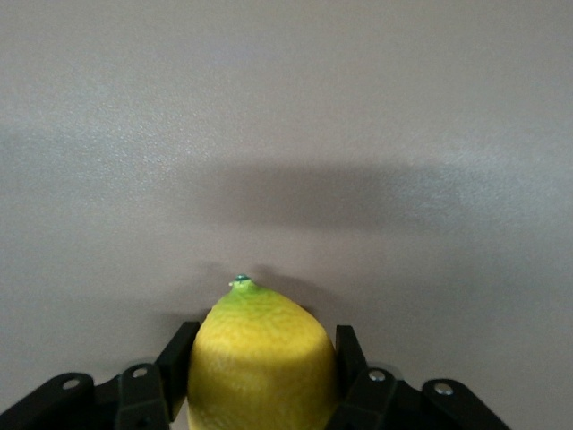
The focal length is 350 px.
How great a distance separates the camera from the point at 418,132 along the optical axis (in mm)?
158

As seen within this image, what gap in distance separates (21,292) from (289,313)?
120mm

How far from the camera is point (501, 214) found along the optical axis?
0.17m

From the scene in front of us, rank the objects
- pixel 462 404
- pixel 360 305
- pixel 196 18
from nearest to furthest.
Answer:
pixel 462 404, pixel 196 18, pixel 360 305

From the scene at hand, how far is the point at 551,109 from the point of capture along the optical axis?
0.531 ft

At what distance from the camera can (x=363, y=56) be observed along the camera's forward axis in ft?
0.50

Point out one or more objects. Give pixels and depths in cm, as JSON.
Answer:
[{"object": "lemon", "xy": [261, 358], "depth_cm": 12.0}]

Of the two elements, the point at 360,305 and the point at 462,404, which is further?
the point at 360,305

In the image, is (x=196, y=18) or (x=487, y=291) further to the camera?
(x=487, y=291)

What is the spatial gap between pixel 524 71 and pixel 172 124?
0.16m

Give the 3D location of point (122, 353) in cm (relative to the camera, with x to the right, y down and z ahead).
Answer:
(-7.8, 6.3, 16.0)

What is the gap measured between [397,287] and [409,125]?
76 millimetres

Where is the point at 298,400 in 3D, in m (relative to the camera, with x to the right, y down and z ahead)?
(0.003, 0.061, 0.116)

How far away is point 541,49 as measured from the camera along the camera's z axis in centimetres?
15.8

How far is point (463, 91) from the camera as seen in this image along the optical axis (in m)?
0.16

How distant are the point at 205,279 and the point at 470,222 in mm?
128

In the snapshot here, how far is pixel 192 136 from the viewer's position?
151mm

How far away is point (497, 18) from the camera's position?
15.4cm
